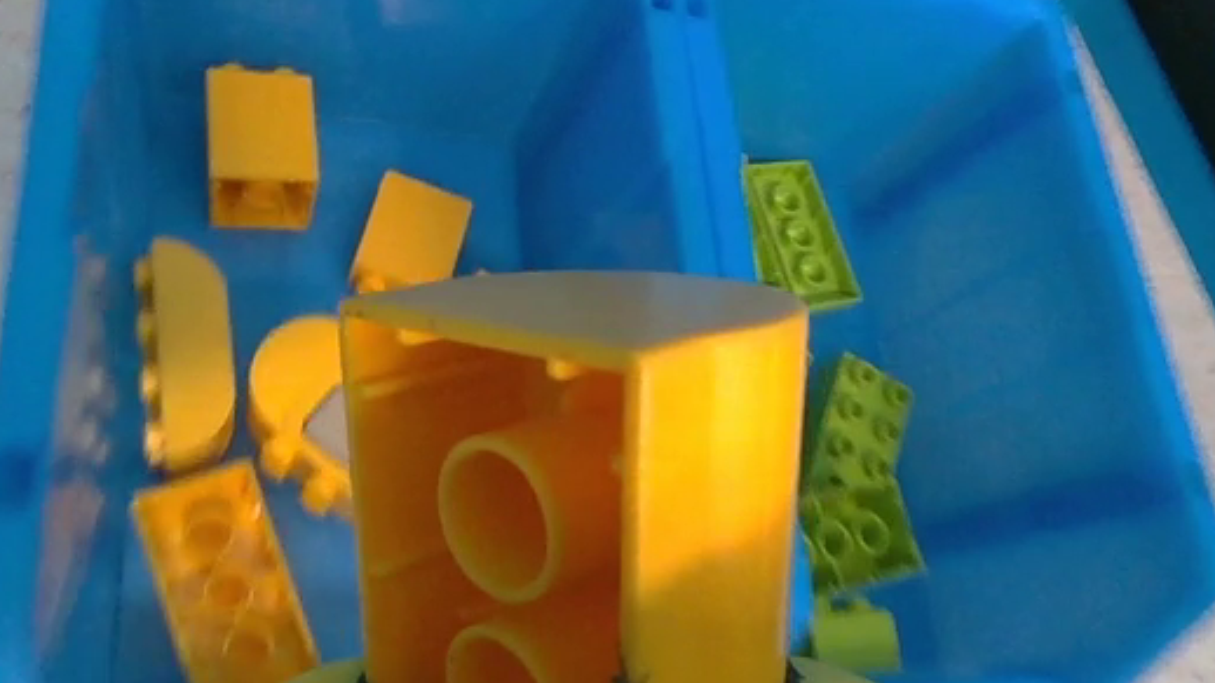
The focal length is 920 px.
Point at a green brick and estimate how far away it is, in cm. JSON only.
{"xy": [796, 245], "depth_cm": 37.4}
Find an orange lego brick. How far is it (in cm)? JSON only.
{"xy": [224, 583], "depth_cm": 24.3}
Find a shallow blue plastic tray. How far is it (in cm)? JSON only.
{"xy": [568, 50], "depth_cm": 29.4}
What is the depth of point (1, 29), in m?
0.297
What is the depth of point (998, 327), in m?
0.325
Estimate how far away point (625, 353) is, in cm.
6.1
